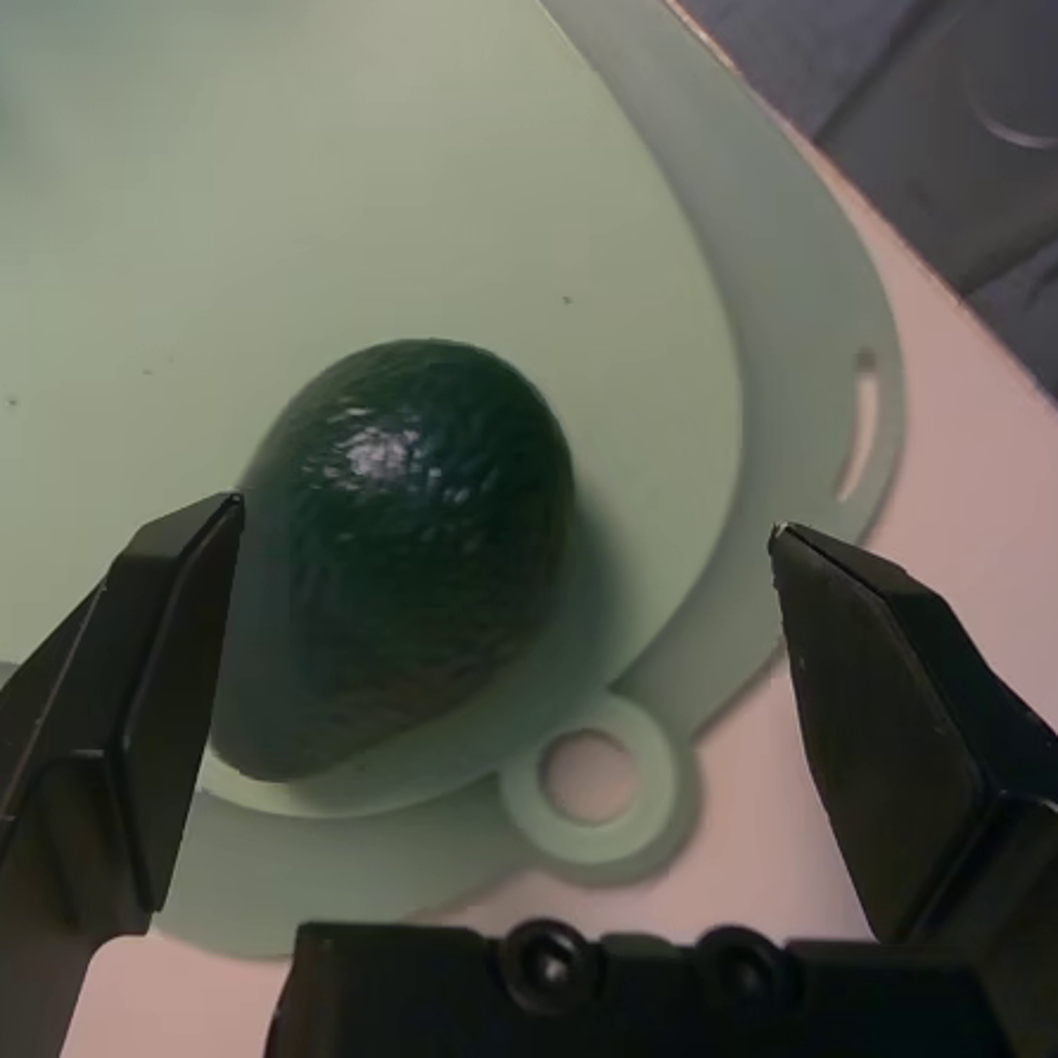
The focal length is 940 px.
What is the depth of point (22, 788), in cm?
7.5
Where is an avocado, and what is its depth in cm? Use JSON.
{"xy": [411, 489], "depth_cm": 13.6}
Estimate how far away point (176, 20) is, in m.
0.210
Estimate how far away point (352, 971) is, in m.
0.058
